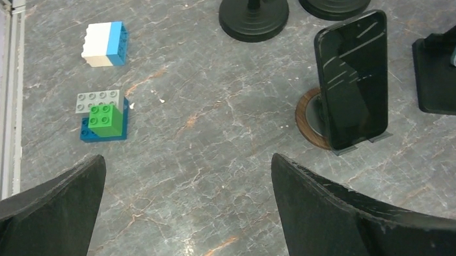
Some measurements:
<question>Edge to edge, how wide is the white-and-blue block at pixel (105, 46)?</question>
<answer>2.7 inches</answer>
<question>Jaw opening for the green brick?</question>
<answer>1.7 inches</answer>
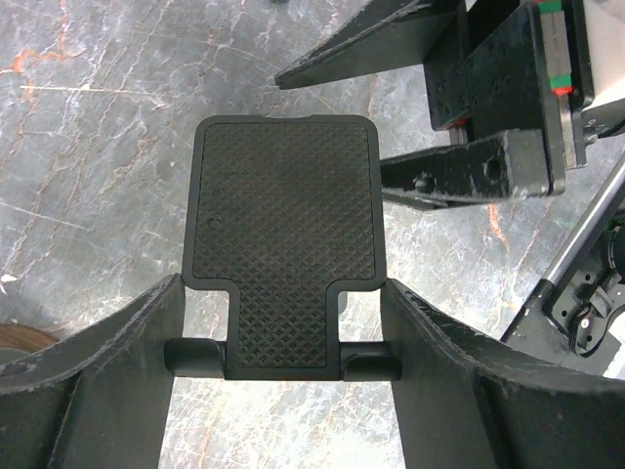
<question>Edge to edge, how wide is the black textured plate?</question>
<answer>2.7 inches</answer>
